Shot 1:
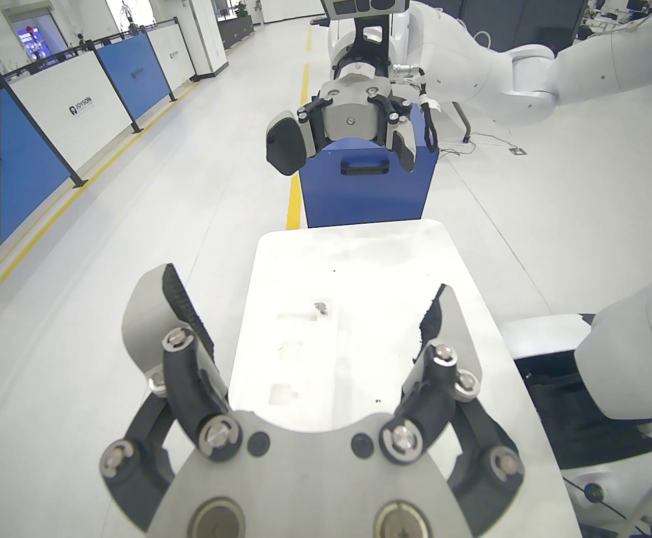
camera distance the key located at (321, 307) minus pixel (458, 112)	-157 cm
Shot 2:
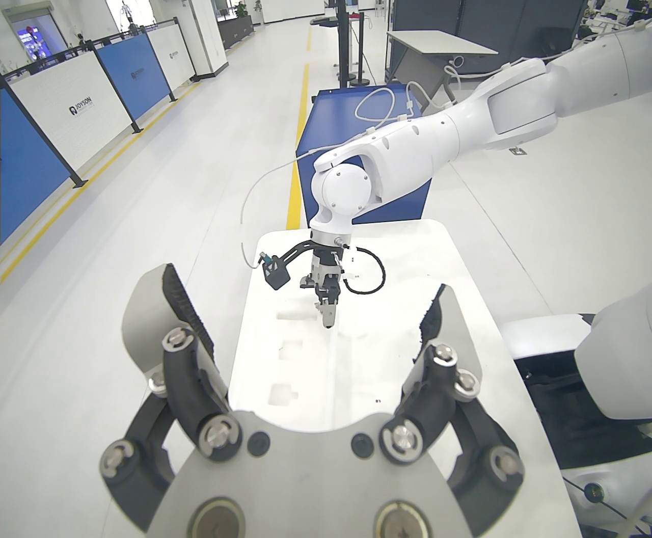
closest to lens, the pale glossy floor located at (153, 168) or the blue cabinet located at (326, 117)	the blue cabinet
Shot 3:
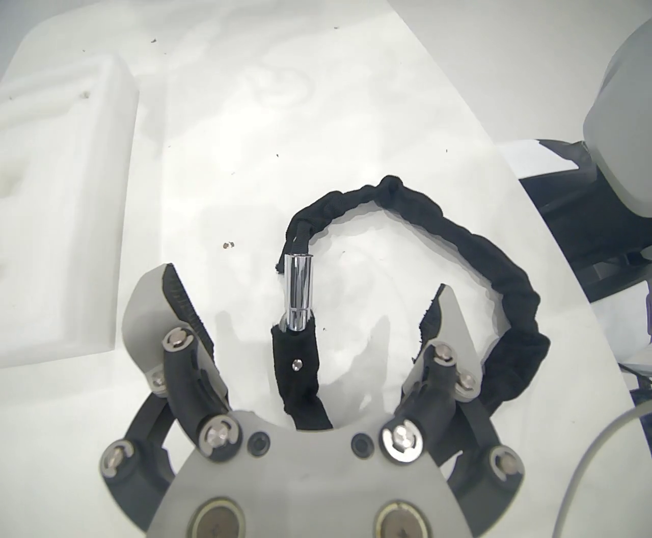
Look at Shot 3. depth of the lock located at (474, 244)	18 cm
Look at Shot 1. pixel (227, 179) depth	231 cm
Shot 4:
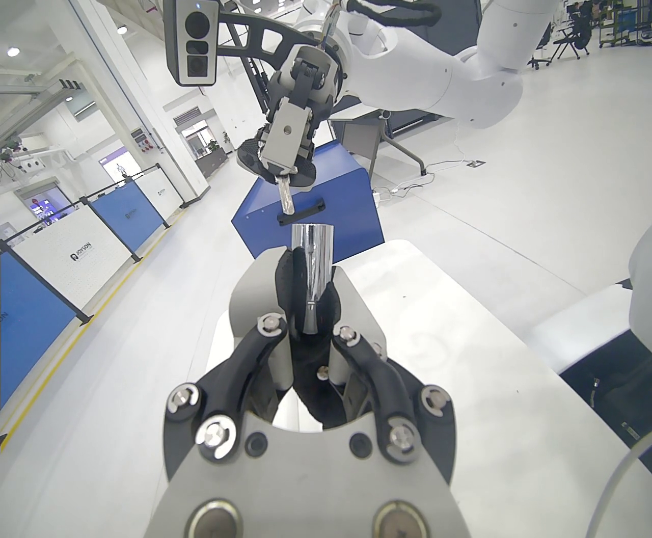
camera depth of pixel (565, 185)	155 cm
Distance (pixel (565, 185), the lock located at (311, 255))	234 cm
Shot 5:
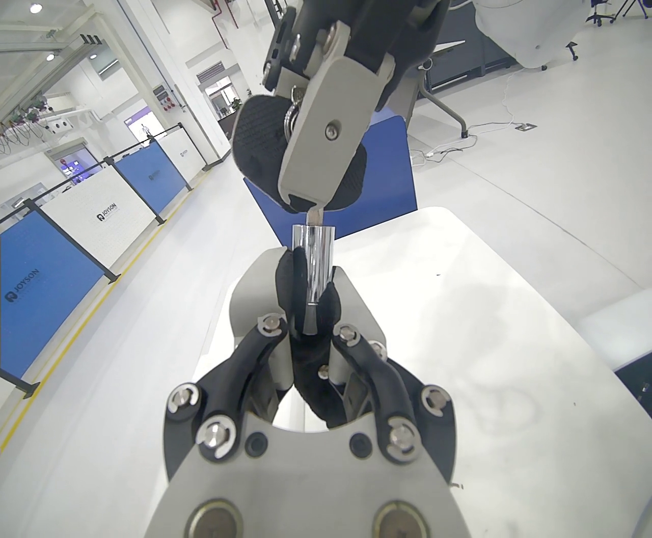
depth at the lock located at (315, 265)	11 cm
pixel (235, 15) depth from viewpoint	473 cm
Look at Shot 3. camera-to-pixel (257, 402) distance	16 cm
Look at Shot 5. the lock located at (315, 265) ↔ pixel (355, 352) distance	4 cm
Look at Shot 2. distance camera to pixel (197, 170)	248 cm
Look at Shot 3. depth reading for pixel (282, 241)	21 cm
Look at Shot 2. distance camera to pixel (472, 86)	330 cm
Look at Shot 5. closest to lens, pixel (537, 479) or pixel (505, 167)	pixel (537, 479)
